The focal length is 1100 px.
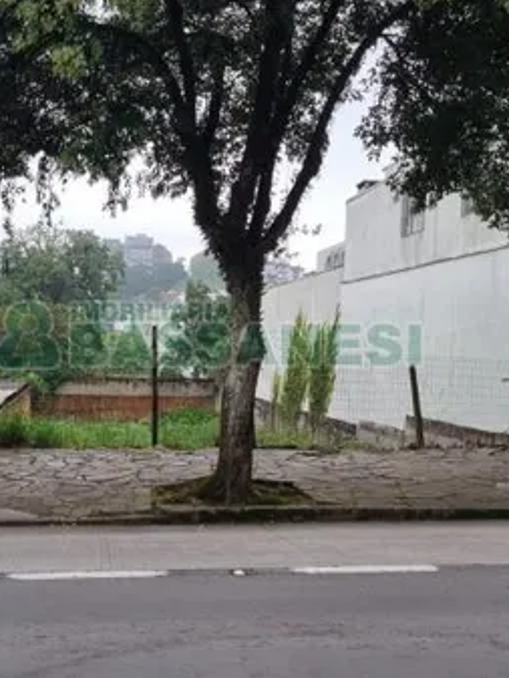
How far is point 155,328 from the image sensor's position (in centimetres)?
1581

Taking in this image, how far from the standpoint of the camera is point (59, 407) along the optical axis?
98.5 ft

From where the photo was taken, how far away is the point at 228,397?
36.4 feet

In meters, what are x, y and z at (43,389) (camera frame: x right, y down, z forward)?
(-5.80, 1.38, 29.98)

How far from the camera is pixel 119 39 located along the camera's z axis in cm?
1004

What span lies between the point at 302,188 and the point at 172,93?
1.63m

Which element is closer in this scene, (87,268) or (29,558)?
(29,558)

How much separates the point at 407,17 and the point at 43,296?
40.3 metres

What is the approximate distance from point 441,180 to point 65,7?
5653mm

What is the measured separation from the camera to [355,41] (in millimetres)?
11239

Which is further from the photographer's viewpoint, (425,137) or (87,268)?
(87,268)

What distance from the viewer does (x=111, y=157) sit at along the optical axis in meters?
10.9

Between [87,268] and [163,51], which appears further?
[87,268]

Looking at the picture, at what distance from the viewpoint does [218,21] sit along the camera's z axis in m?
11.1

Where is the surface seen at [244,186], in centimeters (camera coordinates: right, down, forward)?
(-10, -150, 1079)

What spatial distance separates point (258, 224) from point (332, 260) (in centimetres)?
2648

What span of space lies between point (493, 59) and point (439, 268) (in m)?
12.1

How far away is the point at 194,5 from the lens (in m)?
10.8

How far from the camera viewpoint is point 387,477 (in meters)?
13.0

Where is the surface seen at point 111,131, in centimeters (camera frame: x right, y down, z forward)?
(-138, -200, 1057)

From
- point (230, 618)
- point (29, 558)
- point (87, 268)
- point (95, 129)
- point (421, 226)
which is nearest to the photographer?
point (230, 618)

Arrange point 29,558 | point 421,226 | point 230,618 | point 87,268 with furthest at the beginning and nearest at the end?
point 87,268 > point 421,226 > point 29,558 > point 230,618

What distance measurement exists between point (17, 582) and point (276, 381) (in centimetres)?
2106
